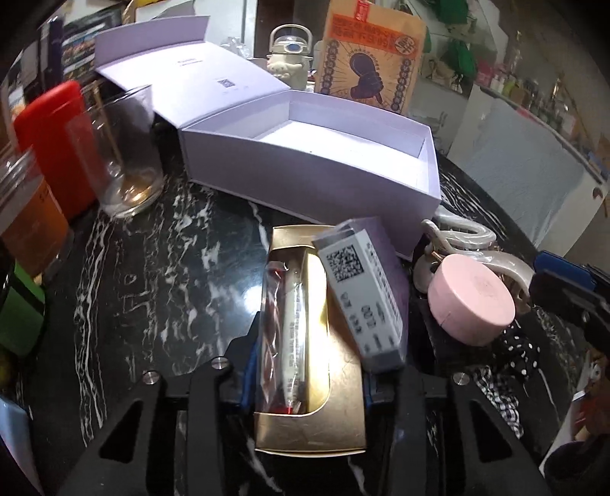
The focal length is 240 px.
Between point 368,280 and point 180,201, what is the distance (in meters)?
0.191

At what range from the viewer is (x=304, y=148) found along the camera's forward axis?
0.266 m

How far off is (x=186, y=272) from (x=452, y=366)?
0.164 m

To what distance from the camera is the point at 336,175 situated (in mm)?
147

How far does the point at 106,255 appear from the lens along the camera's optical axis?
0.145 meters

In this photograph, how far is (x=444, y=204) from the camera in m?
0.232

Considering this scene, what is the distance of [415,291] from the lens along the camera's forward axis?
5.85 inches

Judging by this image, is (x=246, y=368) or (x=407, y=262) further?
(x=407, y=262)

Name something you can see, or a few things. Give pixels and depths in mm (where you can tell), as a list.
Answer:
- clear glass (126, 160)
- red canister (53, 141)
- black marbled worktop (160, 267): 144 mm
- pink tin (471, 301): 80 mm

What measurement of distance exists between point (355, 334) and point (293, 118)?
36.5 cm

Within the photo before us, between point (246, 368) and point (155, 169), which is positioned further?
point (155, 169)

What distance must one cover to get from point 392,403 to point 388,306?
0.108 ft

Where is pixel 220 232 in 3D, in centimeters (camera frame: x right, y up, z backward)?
(-6.4, 1.9, -17.0)

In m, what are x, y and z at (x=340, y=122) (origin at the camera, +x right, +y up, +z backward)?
(0.055, 0.206, -0.311)

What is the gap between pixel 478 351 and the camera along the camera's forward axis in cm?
8.4

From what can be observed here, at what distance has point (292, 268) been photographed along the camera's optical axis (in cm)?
9.7

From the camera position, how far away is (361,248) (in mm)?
66

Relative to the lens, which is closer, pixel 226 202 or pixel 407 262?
pixel 407 262
